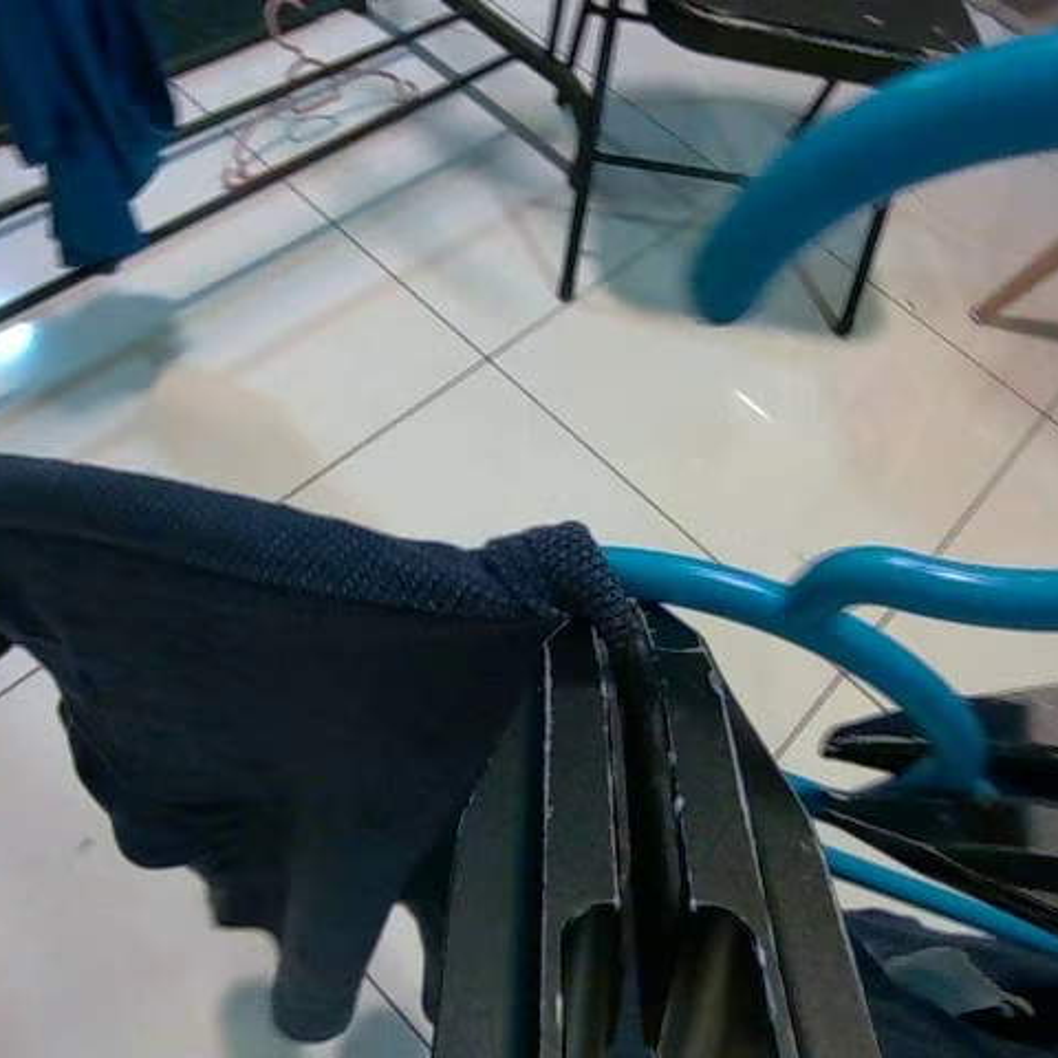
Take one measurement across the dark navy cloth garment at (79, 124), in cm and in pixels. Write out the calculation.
Actual size ~ 12.7 cm
Opposite edges: (16, 142), (171, 99)
Apparent size = sqrt((171 - 16)**2 + (142 - 99)**2) = 161 px
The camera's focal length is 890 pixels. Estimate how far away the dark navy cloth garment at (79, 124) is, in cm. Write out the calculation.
Distance = focal length * actual size / apparent size = 890 * 12.7 / 161 = 70.2 cm
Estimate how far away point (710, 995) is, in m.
0.06
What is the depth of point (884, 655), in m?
0.10
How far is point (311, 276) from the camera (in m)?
1.05
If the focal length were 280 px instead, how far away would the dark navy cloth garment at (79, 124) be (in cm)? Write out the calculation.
Distance = focal length * actual size / apparent size = 280 * 12.7 / 161 = 22.1 cm
